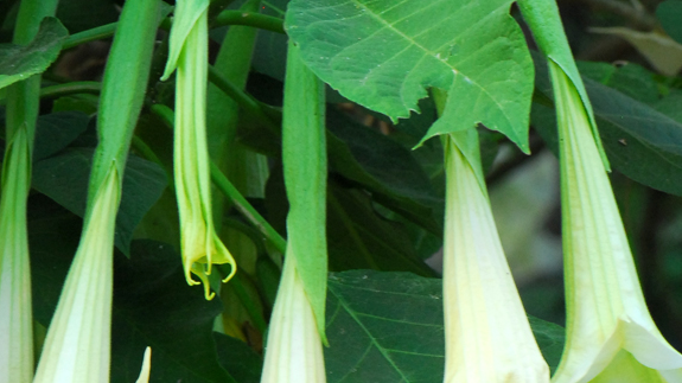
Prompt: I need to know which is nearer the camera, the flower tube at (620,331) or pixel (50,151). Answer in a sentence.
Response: Of the flower tube at (620,331) and pixel (50,151), nearest the camera position is the flower tube at (620,331).

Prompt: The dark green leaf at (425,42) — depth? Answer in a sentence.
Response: The distance from the camera to the dark green leaf at (425,42) is 668 millimeters.

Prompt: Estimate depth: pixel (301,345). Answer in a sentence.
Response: The z-distance from the camera to pixel (301,345) is 687 millimeters.

